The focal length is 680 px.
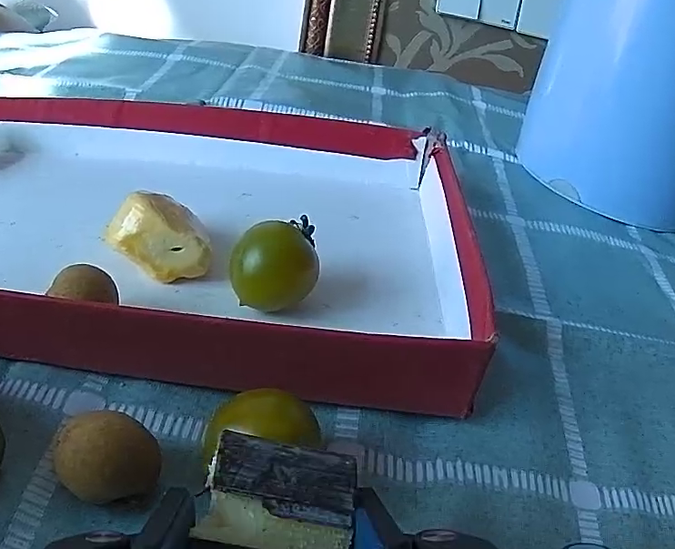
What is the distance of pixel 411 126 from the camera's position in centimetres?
50.6

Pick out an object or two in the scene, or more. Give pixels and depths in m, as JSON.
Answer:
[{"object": "blue kettle", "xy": [652, 64], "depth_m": 0.396}]

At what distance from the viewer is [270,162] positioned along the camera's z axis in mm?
379

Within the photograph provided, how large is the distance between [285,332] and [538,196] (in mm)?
283

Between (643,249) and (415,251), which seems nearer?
(415,251)

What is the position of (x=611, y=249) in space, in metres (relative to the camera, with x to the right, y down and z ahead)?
(0.168, -0.018, 0.393)

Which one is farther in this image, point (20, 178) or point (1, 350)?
point (20, 178)

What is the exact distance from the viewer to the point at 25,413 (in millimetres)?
210

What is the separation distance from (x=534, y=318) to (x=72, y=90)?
364mm

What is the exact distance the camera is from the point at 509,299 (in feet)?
1.063

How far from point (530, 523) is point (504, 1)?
0.596m

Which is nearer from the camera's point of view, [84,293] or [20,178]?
[84,293]

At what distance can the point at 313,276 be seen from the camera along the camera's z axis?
26.9 cm

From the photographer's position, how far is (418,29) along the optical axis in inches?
27.11

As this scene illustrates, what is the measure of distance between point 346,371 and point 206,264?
88mm

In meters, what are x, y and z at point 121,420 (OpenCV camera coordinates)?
(-0.062, 0.042, 0.186)

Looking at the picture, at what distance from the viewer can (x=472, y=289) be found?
266 millimetres

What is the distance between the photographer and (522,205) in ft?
1.396
